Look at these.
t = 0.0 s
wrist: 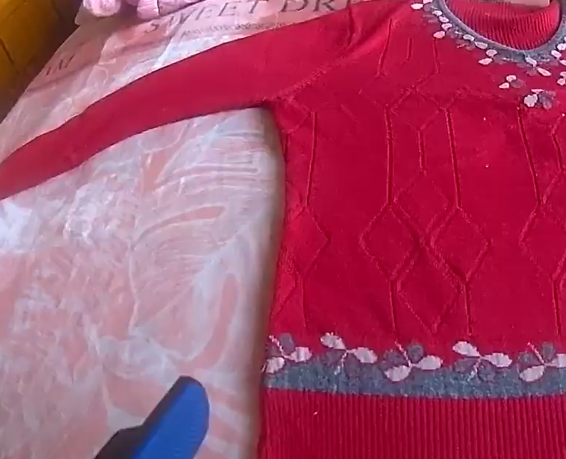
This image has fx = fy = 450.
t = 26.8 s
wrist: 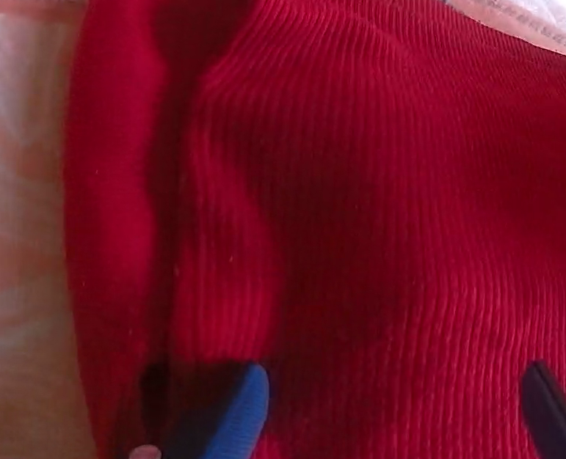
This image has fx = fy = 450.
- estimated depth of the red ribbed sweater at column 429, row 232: 139 mm
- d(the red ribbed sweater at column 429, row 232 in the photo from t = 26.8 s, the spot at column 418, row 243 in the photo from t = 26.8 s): 7 mm
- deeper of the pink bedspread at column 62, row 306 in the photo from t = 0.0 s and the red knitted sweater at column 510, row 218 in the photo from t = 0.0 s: the pink bedspread
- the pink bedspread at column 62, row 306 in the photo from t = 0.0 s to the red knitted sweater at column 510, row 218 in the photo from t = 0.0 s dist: 347 mm
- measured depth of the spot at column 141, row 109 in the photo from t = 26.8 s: 141 mm
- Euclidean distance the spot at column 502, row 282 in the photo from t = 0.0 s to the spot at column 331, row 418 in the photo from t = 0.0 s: 131 mm
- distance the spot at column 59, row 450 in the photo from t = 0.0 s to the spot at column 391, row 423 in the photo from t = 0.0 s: 231 mm
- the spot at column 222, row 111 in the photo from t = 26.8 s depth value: 147 mm
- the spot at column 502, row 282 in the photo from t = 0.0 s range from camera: 249 mm
